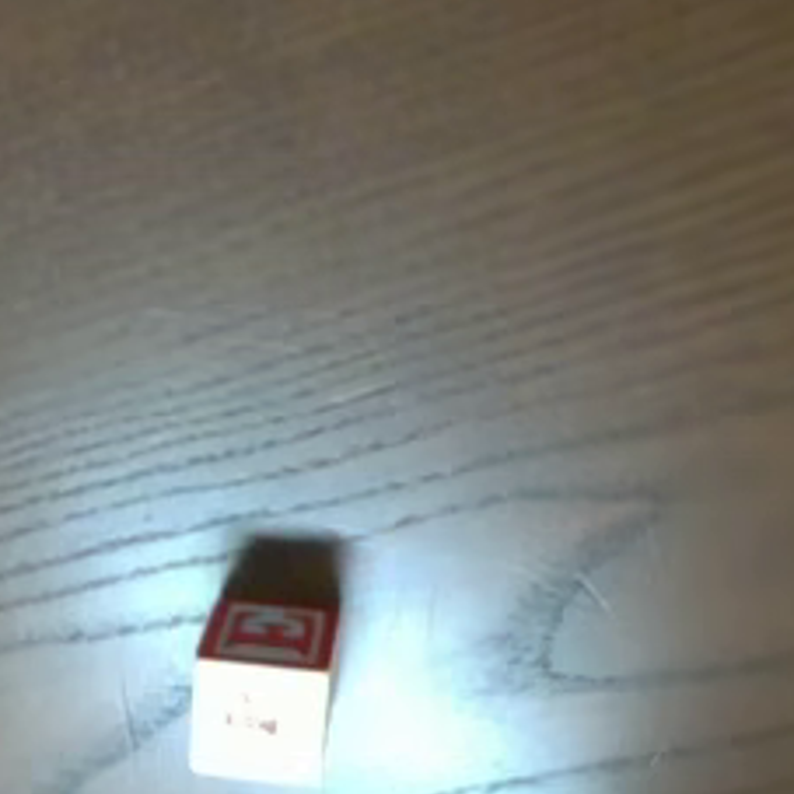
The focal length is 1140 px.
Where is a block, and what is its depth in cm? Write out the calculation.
Position in the image: (271, 641)
Endpoints: (253, 778), (270, 604)
Size in pixels = √((270 − 253)² + (778 − 604)²) = 175 px
Real size ≈ 4.0 cm
Distance = focal length × real size ÷ size in pixels = 1140 × 4.0 ÷ 175 = 26.1 cm
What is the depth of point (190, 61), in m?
0.229
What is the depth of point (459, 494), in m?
0.267
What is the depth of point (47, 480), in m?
0.262
